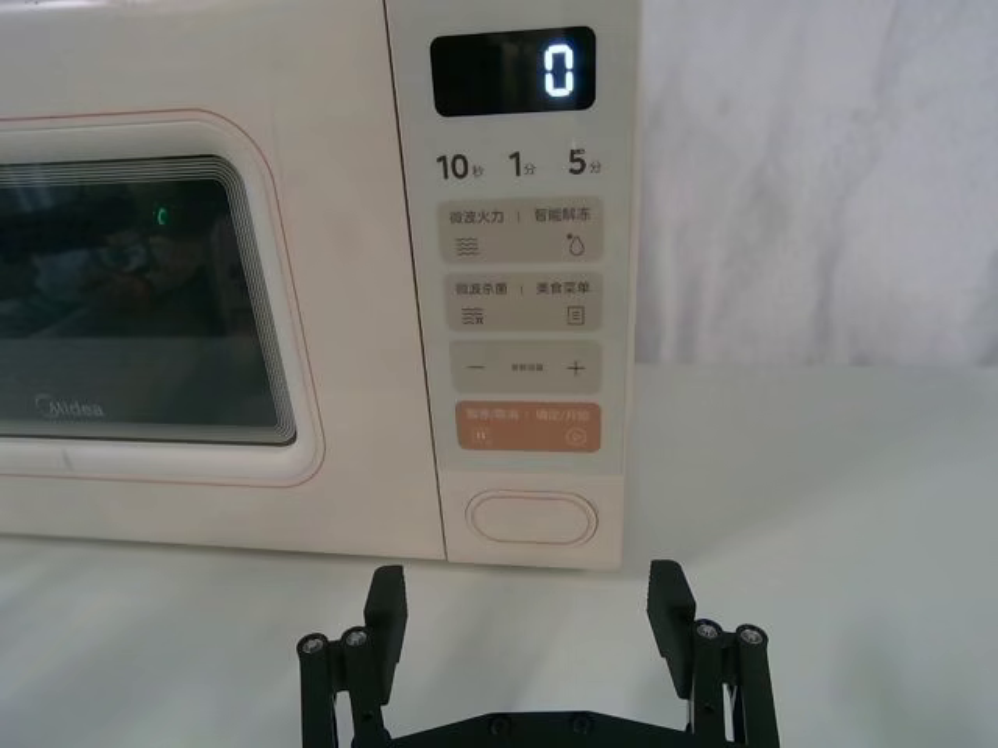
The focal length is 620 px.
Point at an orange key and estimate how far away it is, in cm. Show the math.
Location: (529, 426)
Opposite edges: (457, 424), (599, 428)
Span in pixels = sqrt((599 - 457)**2 + (428 - 424)**2) = 142 px
Actual span ~ 5.7 cm
Distance = focal length * actual span / span in pixels = 620 * 5.7 / 142 = 24.9 cm
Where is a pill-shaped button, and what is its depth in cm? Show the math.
Location: (534, 519)
Opposite edges: (466, 514), (596, 520)
Span in pixels = sqrt((596 - 466)**2 + (520 - 514)**2) = 130 px
Actual span ~ 5.6 cm
Distance = focal length * actual span / span in pixels = 620 * 5.6 / 130 = 26.7 cm
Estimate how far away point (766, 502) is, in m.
0.33
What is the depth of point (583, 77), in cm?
19.2
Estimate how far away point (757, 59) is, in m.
0.46
